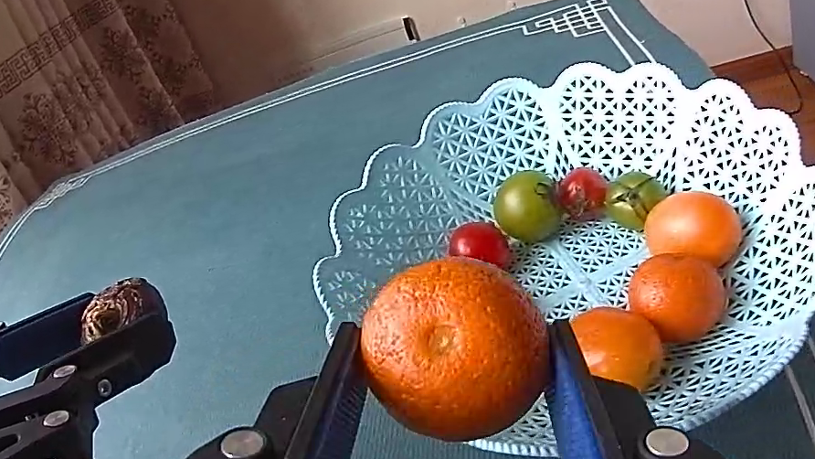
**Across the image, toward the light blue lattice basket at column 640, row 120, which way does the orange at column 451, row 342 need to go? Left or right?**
Right.

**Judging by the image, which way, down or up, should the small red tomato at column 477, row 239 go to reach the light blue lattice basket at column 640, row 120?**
Up.

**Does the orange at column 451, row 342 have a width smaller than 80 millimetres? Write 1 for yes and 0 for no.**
1

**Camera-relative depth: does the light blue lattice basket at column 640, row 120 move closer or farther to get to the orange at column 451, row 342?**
Closer.

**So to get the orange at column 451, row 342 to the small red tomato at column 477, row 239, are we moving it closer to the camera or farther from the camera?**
Farther.

